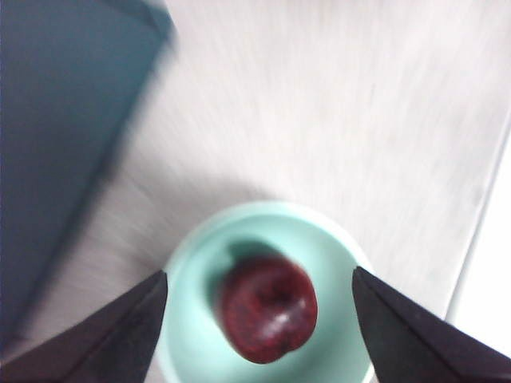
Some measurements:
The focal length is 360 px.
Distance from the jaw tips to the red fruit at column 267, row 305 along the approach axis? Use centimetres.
About 5.5 cm along the axis.

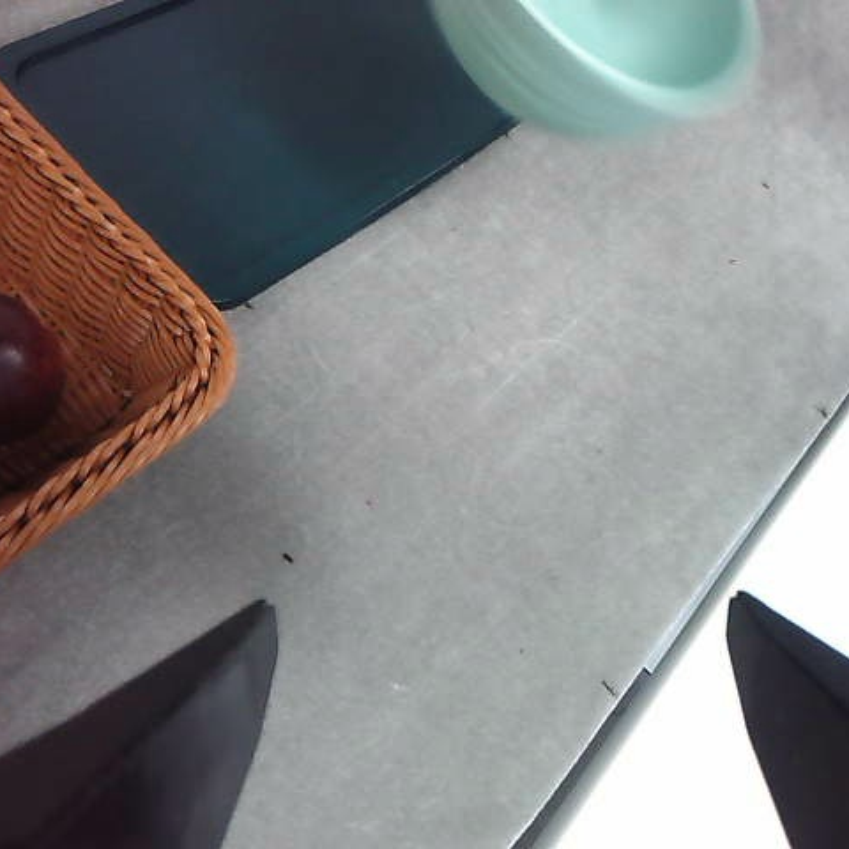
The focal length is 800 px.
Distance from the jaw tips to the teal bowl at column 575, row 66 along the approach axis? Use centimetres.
About 20.2 cm along the axis.

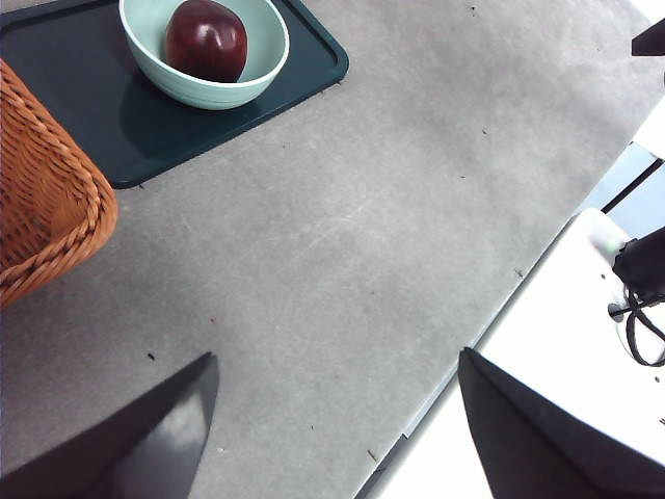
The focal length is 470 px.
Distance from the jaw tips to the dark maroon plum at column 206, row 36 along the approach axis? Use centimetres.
About 26.8 cm along the axis.

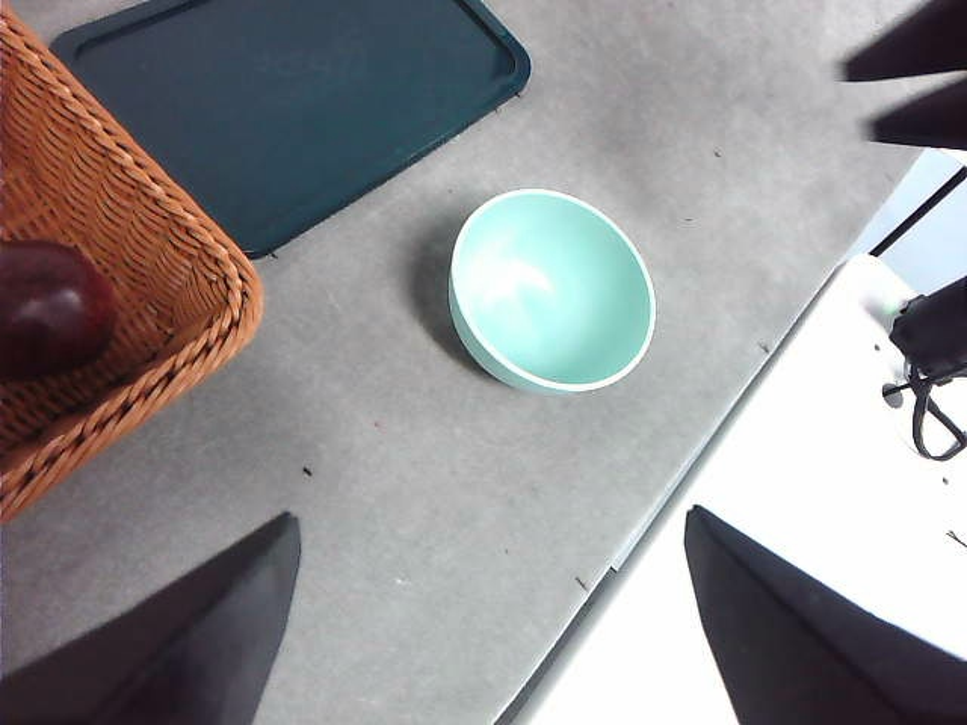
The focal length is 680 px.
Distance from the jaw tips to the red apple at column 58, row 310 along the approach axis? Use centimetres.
About 16.7 cm along the axis.

